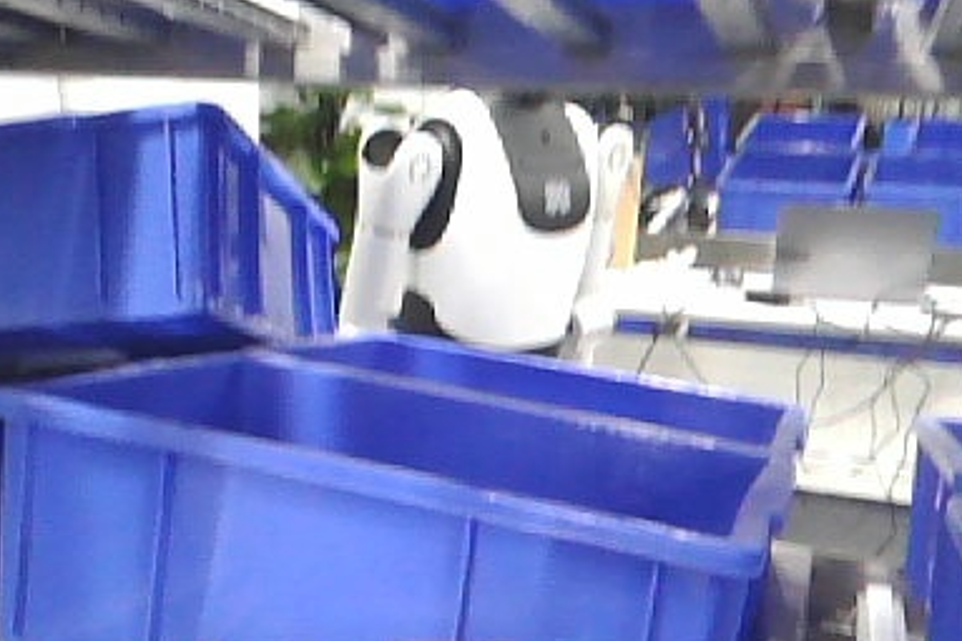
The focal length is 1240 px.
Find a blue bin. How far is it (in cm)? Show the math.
Location: (219, 498)
Edge pixels: (5, 483), (740, 640)
Size in pixels = sqrt((740 - 5)^2 + (640 - 483)^2) = 752 px
Real size: about 47.0 cm
Depth = focal length * real size / size in pixels = 1240 * 47.0 / 752 = 77.5 cm
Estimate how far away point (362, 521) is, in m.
0.72
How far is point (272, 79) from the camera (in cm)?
134.4
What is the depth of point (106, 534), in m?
0.80
